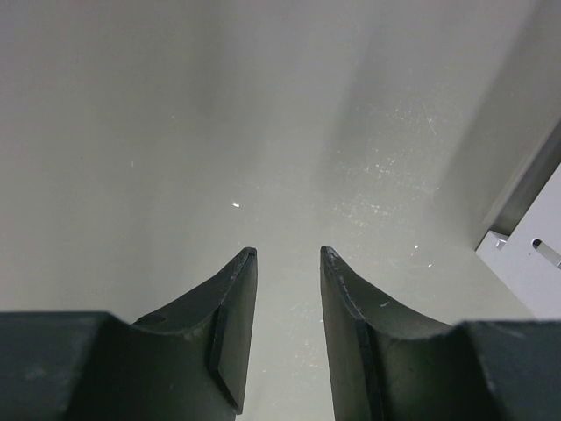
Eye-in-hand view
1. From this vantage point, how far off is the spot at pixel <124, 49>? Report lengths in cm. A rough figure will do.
That's 18 cm.
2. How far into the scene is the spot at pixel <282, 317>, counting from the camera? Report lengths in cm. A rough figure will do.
Estimated at 27 cm.
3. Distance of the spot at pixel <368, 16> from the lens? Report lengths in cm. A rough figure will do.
About 18 cm.
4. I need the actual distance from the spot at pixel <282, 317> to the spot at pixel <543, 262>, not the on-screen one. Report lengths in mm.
Somewhere around 176 mm.
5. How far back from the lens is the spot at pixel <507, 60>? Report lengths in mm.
Roughly 190 mm.
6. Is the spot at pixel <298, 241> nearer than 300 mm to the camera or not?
yes
